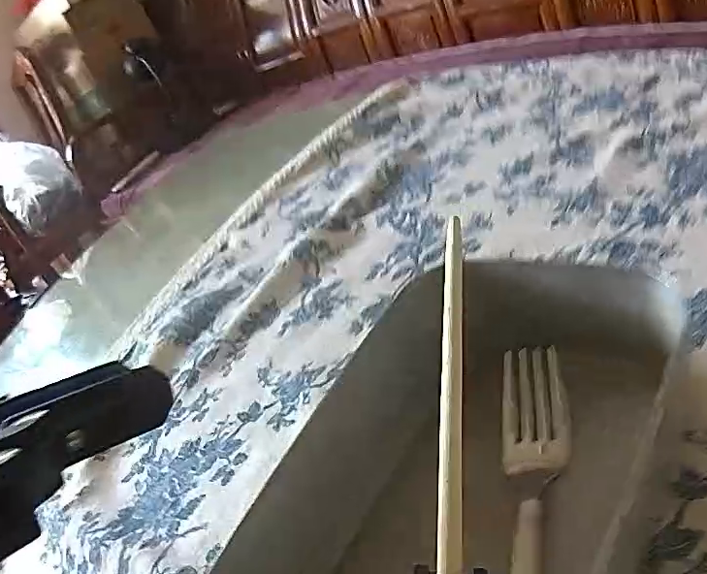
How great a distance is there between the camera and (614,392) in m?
0.23

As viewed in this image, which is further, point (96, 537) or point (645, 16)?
point (645, 16)

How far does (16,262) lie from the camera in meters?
1.36

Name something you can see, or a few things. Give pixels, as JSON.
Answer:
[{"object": "chopstick", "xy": [450, 406]}]

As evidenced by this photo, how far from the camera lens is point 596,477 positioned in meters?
0.20

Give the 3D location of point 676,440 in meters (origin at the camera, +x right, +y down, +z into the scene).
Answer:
(0.124, 0.055, 0.201)

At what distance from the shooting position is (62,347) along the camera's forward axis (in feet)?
1.93

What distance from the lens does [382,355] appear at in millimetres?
248

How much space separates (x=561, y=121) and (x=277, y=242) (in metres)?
0.26

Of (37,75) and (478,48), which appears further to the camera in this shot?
(37,75)

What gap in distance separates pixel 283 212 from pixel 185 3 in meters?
1.68

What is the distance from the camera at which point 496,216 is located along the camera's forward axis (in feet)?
1.27

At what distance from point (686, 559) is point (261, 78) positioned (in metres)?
1.86

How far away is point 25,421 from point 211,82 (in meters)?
2.01

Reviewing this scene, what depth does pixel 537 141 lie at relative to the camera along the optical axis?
1.522ft

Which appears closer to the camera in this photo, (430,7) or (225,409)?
(225,409)

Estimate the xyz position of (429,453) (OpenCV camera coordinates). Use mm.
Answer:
(32, 72, 250)

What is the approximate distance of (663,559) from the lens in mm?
166
